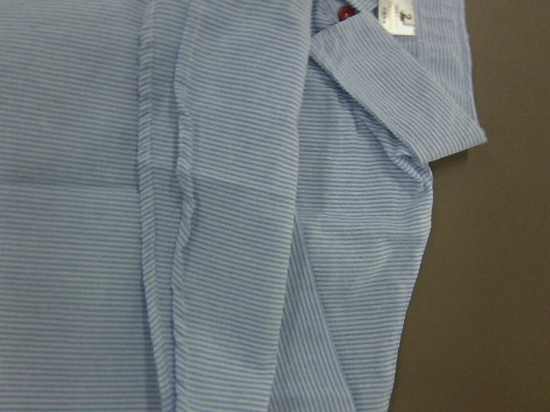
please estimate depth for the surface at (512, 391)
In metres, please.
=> 0.234 metres
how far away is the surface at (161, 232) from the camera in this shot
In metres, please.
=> 0.204 metres
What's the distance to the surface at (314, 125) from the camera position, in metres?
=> 0.231 metres
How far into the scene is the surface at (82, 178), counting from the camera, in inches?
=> 8.1 inches
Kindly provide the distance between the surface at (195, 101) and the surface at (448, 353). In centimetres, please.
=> 20.3 centimetres
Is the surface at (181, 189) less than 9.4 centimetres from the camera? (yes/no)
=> no
